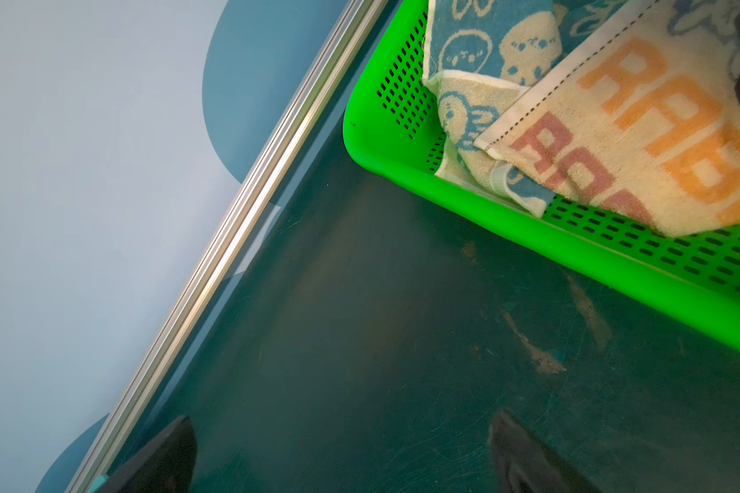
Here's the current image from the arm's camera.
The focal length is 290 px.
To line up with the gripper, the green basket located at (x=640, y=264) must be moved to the left in this image.
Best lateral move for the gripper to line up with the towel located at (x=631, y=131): right.
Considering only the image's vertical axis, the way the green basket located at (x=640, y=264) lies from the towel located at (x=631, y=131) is down.
